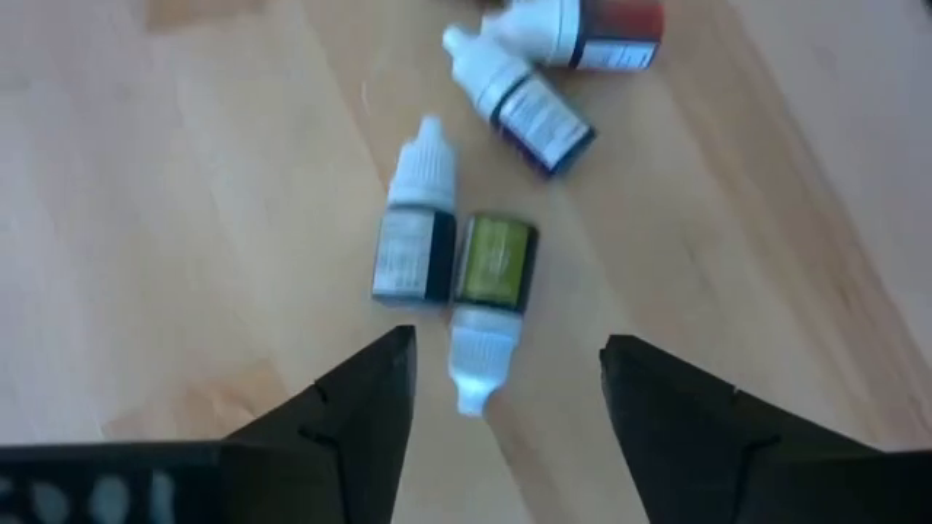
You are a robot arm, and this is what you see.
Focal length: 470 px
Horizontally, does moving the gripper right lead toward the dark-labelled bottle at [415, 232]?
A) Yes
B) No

B

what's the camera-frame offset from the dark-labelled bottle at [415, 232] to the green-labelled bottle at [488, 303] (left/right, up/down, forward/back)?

1.7 cm right, 1.7 cm down and 0.3 cm forward.

